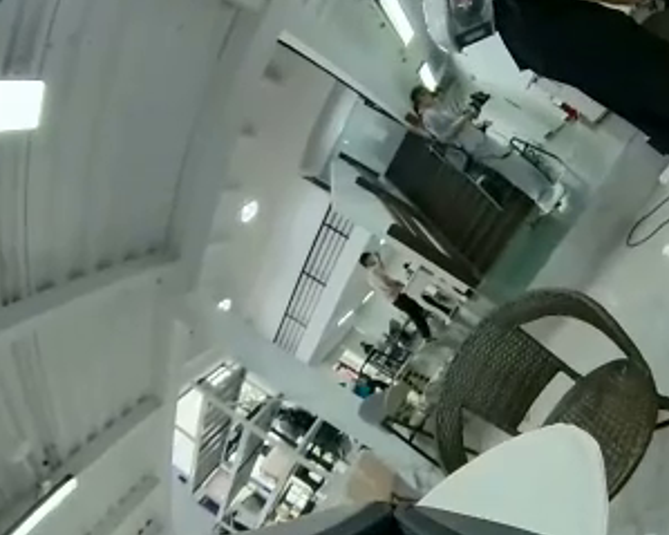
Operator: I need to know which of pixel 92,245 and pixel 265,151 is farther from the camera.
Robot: Pixel 265,151.
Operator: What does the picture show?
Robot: It is a tilted view of a bright indoor space with a woven chair in front and people in the background.
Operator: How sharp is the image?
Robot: Fairly soft and a bit blurry.
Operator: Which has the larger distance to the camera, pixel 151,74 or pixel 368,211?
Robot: Pixel 368,211.
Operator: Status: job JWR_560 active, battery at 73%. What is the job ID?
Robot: The job ID is JWR_560.
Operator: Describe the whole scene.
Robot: The camera is tilted sharply in a large, pale room with ceiling lights. A dark woven chair stands near a white, rounded surface at the bottom, and a person in dark clothing is partly visible at the top right. Farther back are more people, dark panels and a large paned window or partition.
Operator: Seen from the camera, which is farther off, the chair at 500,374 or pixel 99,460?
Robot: Pixel 99,460.
